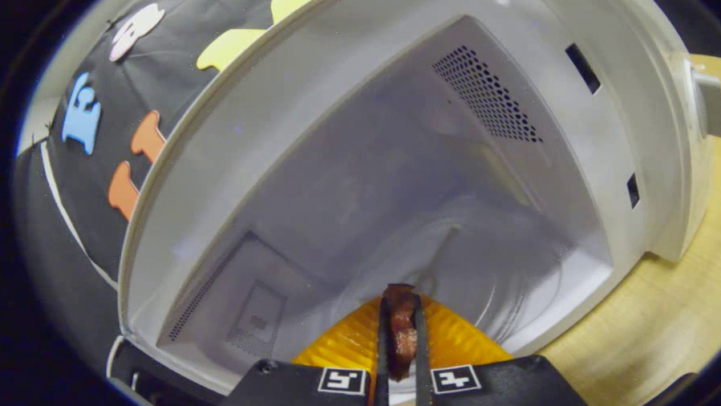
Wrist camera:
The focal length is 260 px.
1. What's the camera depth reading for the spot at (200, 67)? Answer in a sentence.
It's about 44.2 cm away.
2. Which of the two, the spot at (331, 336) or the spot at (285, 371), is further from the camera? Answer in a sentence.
The spot at (331, 336) lies farther out.
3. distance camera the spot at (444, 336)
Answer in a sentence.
It's about 9.0 cm away.
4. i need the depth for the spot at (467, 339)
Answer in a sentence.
I'd say 8.4 cm.
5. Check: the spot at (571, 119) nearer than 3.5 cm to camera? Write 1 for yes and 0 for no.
0
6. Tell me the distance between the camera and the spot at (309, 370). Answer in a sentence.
I'd estimate 6.4 cm.
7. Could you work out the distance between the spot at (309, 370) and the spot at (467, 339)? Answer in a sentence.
The distance is about 6.3 cm.
